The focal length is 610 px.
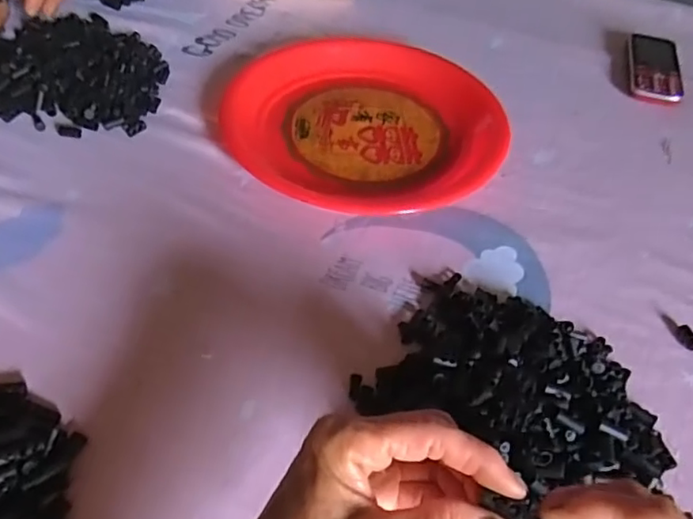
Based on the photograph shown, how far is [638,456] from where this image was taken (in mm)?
368

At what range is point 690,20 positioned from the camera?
2.418 feet

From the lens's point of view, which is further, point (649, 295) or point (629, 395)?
point (649, 295)

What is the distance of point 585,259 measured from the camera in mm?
485

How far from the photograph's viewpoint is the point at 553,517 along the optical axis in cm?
24.1

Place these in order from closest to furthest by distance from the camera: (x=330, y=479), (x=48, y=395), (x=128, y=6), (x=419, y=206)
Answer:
(x=330, y=479) < (x=48, y=395) < (x=419, y=206) < (x=128, y=6)

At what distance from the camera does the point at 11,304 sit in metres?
0.424

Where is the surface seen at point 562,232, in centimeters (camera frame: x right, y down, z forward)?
(17.9, -2.3, 50.3)

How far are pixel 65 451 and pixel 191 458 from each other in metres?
0.073

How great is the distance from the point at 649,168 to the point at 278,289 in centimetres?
36.4

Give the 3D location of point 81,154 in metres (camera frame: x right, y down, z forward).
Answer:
(-0.235, -0.093, 0.537)

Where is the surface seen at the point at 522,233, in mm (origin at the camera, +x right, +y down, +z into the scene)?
(145, -21, 499)

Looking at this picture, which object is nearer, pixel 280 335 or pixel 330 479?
pixel 330 479

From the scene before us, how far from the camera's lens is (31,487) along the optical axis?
1.094 feet

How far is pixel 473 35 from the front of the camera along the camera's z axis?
72.1 centimetres

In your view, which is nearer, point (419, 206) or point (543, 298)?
point (543, 298)

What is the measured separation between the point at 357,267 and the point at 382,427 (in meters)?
0.224

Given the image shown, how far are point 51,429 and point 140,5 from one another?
563 millimetres

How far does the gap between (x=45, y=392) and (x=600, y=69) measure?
24.40 inches

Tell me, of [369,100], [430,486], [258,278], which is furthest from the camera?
[369,100]

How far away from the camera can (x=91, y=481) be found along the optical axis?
34.6cm

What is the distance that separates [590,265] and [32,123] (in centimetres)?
51.3

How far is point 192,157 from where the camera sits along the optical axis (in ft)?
1.749
